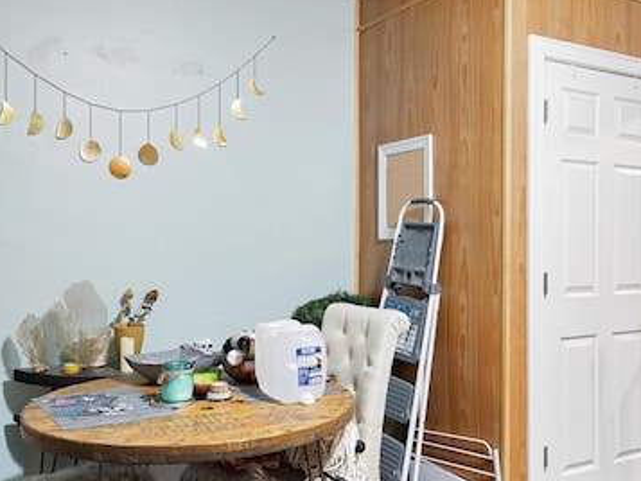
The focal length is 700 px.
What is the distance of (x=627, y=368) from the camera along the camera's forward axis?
121 inches

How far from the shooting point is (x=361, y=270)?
3.79 metres

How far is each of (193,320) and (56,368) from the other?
670 mm

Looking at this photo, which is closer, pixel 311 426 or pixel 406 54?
pixel 311 426

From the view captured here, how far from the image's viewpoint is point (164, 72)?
3.34 meters

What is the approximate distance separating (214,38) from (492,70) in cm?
137

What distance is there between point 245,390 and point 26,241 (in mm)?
1371

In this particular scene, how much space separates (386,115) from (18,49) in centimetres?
169

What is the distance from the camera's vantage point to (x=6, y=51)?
3054 millimetres

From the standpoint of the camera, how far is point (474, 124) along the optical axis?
9.78 feet

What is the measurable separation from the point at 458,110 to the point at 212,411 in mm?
1780

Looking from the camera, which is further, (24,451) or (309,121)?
(309,121)

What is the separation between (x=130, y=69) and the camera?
3.27m

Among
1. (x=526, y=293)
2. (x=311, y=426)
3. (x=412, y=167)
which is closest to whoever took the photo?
(x=311, y=426)

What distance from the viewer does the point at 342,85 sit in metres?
3.78

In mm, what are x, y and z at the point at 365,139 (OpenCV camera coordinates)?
(247, -540, 3760)

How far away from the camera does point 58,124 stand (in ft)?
10.3

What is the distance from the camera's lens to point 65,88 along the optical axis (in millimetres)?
3155

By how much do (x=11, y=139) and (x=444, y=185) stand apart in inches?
73.7

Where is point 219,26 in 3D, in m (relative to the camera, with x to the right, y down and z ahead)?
(-0.48, -1.03, 3.47)

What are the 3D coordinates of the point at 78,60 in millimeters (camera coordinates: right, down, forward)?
(-1050, -783, 3177)

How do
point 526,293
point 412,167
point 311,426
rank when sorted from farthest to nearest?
point 412,167 → point 526,293 → point 311,426
